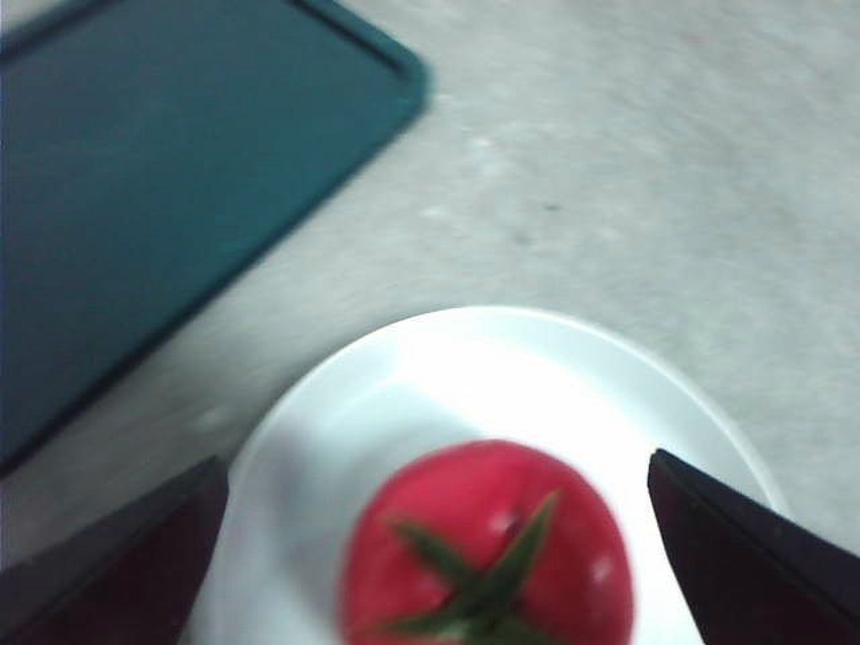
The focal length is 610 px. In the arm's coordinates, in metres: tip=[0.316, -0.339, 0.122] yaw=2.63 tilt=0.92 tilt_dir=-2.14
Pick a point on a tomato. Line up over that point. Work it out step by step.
Tomato: at (487, 551)
Where the gripper would land: (434, 516)
Gap right in the picture ≈ 0.013 m
Gap up in the picture ≈ -0.009 m
Picture right, in the arm's axes = (cos(yaw), sin(yaw)) = (cos(2.63), sin(2.63)) = (-0.872, 0.490)
Picture up, in the arm's axes = (-sin(yaw), cos(yaw)) = (-0.490, -0.872)
Move = gap right × picture right + gap up × picture up = 0.013 × (-0.872, 0.490) + (-0.009) × (-0.490, -0.872) = (-0.007, 0.014) m
Target = tip + move = (0.316, -0.339) + (-0.007, 0.014) = (0.309, -0.325) m
Distance to move = √((-0.007)² + 0.014²) = 0.016 m
Lined up already (within 0.02 m)? 0.016 < 0.02, so yes
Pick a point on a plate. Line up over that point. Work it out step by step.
Plate: at (444, 378)
Where the gripper would land: (434, 516)
Gap right in the picture ≈ 0.007 m
Gap up in the picture ≈ 0.063 m
Picture right, in the arm's axes = (cos(yaw), sin(yaw)) = (cos(2.63), sin(2.63)) = (-0.872, 0.490)
Picture up, in the arm's axes = (-sin(yaw), cos(yaw)) = (-0.490, -0.872)
Move = gap right × picture right + gap up × picture up = 0.007 × (-0.872, 0.490) + 0.063 × (-0.490, -0.872) = (-0.037, -0.052) m
Target = tip + move = (0.316, -0.339) + (-0.037, -0.052) = (0.279, -0.391) m
Distance to move = √((-0.037)² + (-0.052)²) = 0.064 m
Lined up already (within 0.02 m)? 0.064 ≥ 0.02, so no
